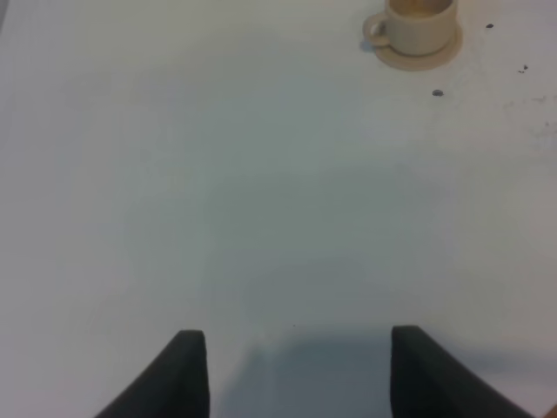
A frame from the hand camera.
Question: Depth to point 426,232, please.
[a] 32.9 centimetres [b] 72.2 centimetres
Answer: [a]

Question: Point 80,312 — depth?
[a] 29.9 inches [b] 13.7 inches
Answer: [b]

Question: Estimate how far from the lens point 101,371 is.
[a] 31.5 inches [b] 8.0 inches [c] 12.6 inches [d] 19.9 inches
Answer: [c]

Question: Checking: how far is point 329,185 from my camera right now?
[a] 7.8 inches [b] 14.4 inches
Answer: [b]

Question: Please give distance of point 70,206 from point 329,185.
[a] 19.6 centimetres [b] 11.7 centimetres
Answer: [a]

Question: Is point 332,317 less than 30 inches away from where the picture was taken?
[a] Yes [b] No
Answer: [a]

